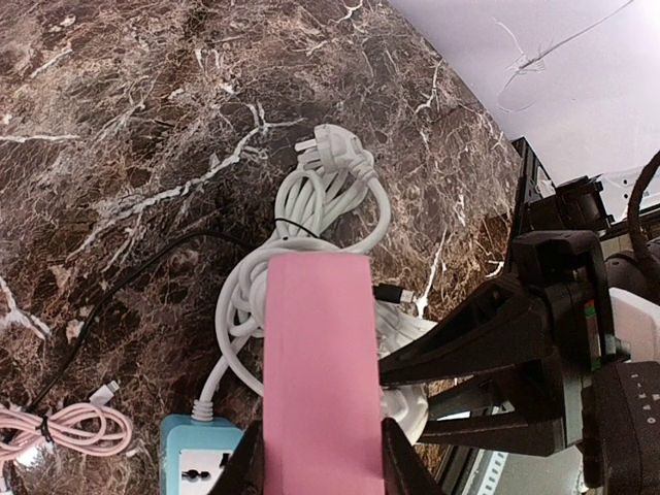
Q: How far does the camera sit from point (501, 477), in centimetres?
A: The depth is 33.8 centimetres.
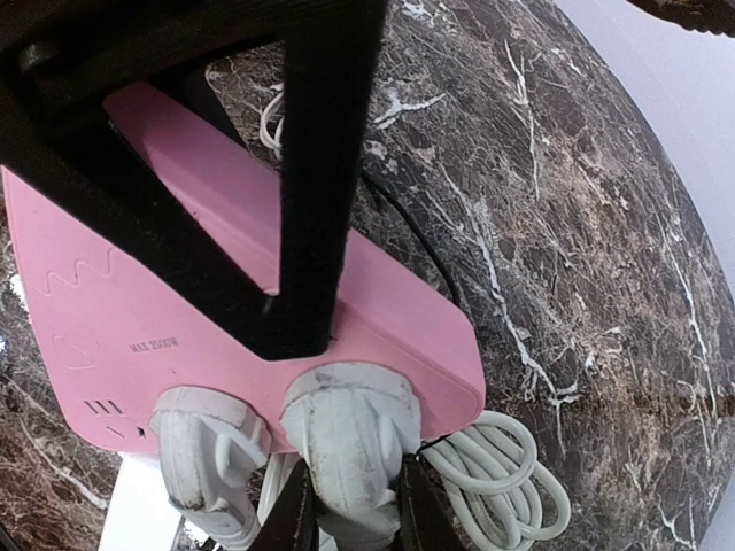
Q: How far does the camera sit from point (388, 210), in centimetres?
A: The depth is 23.7 centimetres.
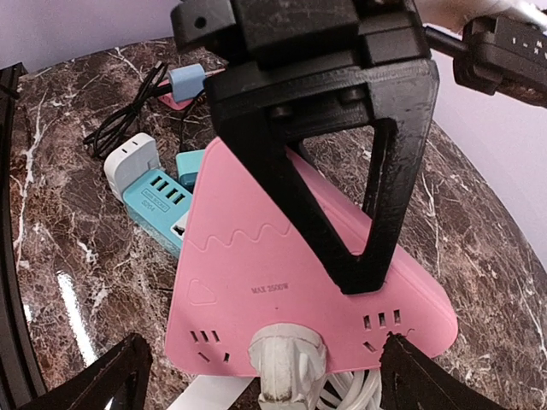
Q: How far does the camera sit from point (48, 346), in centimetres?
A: The depth is 18.7 centimetres.
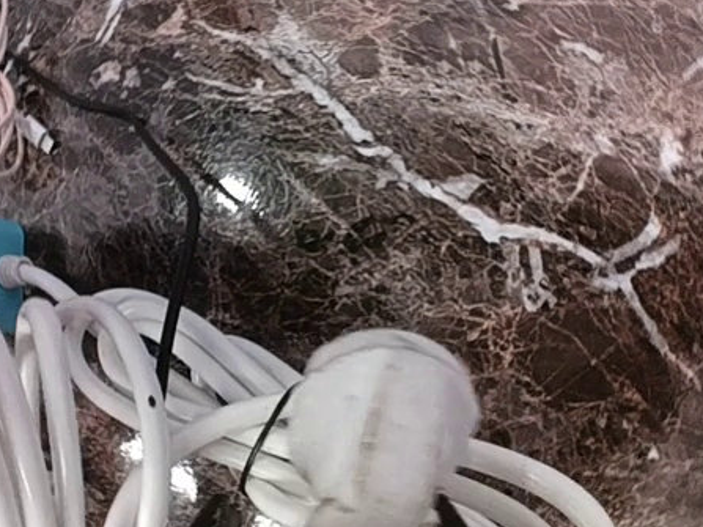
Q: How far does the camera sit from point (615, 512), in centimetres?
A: The depth is 14.9 centimetres.
